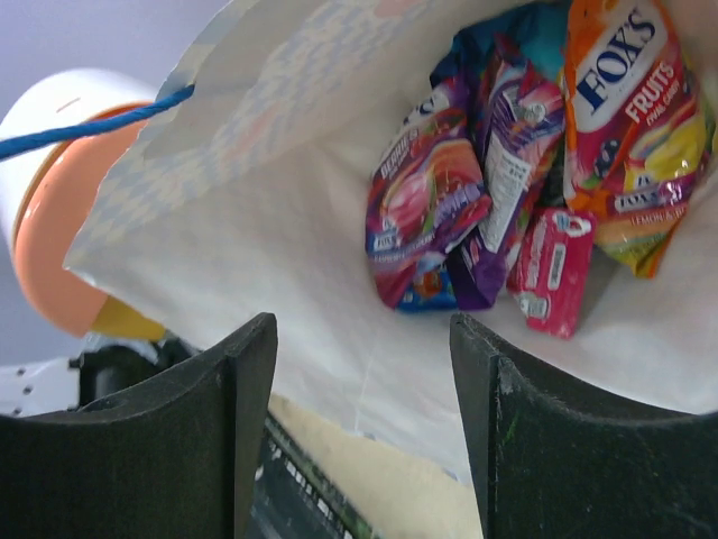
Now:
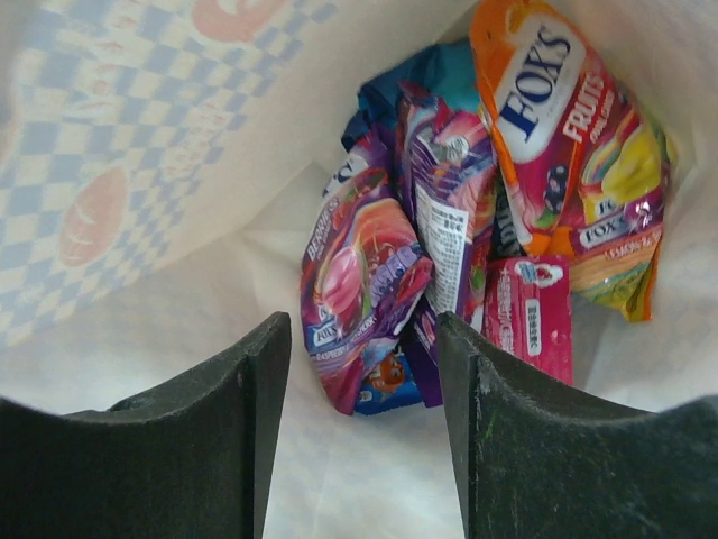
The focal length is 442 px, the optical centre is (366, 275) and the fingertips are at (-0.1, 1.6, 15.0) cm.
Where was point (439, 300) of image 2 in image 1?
[490, 230]
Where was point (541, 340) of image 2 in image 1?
[560, 279]
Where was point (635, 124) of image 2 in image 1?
[690, 113]
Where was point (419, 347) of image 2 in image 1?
[461, 266]
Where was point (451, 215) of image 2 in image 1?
[517, 165]
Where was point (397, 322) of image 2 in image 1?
[450, 243]
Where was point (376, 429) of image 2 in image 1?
[412, 324]
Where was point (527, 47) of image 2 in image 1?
[616, 28]
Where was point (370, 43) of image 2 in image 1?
out of view
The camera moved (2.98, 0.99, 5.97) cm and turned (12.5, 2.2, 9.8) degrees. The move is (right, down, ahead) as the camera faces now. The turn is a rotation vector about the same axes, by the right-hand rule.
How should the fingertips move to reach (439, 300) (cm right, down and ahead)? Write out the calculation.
Match in image 1: (490, 230)
Lens distortion: small
Corrected for the turn = (490, 230) rotated by (-12.5, -2.2, -9.8) degrees = (470, 307)
Disparity in x = 470 - 439 = 31 px
Pixels from centre = 470 - 366 = 104 px
Depth = (focal length * move right - pixels from centre * move ahead) / disparity = (442 * 2.98 - 104 * 5.97) / 31 = (1317.16 - 620.88) / 31 = 696.28 / 31 = 22.5 cm
Right of the camera = (x - centre x) * depth / focal length = (439 - 366) * 22.5 / 442 = 3.7 cm
Down from the camera = (y - centre y) * depth / focal length = (300 - 275) * 22.5 / 442 = 1.3 cm
From the fingertips = (right, down, depth) - fingertips = (3.7, 1.3, 22.5) - (-0.1, 1.6, 15.0) = (3.8, -0.3, 7.5) cm
Would closing now pinch that exact spot? no
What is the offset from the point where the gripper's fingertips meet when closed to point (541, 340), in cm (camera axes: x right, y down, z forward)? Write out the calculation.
Match in image 1: (560, 279)
Lens distortion: small
Corrected for the turn = (560, 279) rotated by (-12.5, -2.2, -9.8) degrees = (549, 344)
Disparity in x = 549 - 541 = 8 px, too small to triangulate
Depth by eye: about 23.4 cm
Right of the camera = (x - centre x) * depth / focal length = (541 - 366) * 23.4 / 442 = 9.3 cm
Down from the camera = (y - centre y) * depth / focal length = (340 - 275) * 23.4 / 442 = 3.4 cm
From the fingertips = (right, down, depth) - fingertips = (9.3, 3.4, 23.4) - (-0.1, 1.6, 15.0) = (9.4, 1.8, 8.4) cm
Would closing now pinch that exact spot? no
